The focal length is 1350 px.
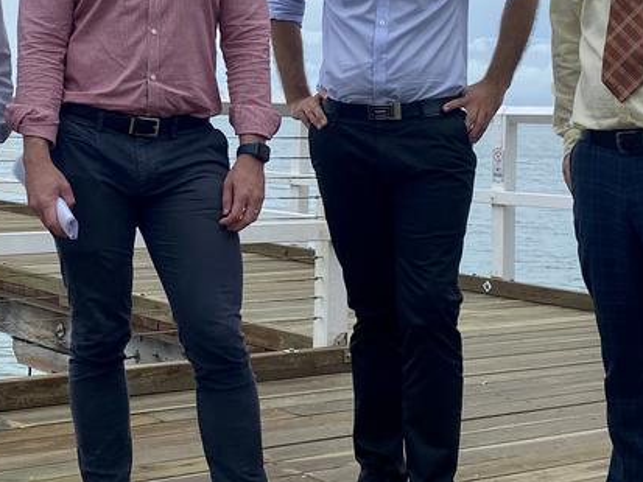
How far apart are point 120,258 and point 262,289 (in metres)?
5.55

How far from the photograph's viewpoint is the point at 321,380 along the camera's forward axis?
16.4ft

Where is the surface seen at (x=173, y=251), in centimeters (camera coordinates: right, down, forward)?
(-29, 2, 261)

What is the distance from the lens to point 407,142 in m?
2.86

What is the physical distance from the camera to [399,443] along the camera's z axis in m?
3.18

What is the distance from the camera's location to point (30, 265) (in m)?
8.59

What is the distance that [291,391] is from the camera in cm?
477

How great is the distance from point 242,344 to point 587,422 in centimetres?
205

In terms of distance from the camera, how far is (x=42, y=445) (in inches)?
151

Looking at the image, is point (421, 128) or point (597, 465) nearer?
point (421, 128)

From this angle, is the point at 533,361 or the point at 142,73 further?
the point at 533,361

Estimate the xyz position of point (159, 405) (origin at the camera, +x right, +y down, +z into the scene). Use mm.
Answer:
(-524, 528, 4410)

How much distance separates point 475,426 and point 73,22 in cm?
218

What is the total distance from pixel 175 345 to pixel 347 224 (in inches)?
159

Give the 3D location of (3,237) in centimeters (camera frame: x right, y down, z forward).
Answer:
(-106, -1, 448)

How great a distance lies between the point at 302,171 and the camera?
607 centimetres

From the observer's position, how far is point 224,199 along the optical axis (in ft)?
8.60

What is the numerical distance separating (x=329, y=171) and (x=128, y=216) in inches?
20.6

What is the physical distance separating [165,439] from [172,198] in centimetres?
149

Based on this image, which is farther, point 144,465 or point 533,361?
point 533,361

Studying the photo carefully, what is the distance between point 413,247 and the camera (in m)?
2.90

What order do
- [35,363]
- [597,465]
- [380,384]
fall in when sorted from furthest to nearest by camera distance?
[35,363] → [597,465] → [380,384]

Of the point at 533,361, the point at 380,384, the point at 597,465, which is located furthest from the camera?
the point at 533,361
